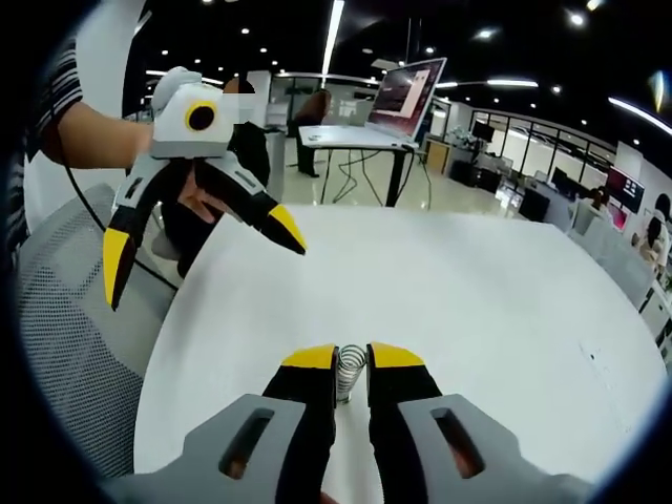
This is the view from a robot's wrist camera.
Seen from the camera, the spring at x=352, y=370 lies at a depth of 11.4cm.
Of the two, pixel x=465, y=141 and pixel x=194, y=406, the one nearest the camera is pixel x=194, y=406.
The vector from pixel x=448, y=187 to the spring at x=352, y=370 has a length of 449.6cm.
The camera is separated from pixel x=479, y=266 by 34.5cm.
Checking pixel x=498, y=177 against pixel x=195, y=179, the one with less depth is pixel x=195, y=179.
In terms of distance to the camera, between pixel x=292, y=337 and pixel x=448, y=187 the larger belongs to pixel x=448, y=187.
